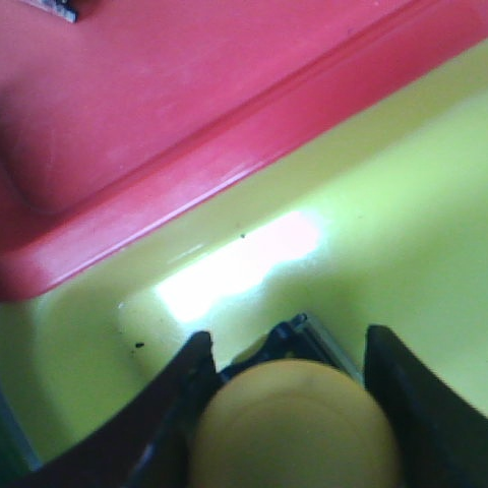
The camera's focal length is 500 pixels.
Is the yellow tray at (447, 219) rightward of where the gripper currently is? yep
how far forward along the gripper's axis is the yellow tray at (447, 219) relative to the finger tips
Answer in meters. 0.055m
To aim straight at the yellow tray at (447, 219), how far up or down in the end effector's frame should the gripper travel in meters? up by 0.018m
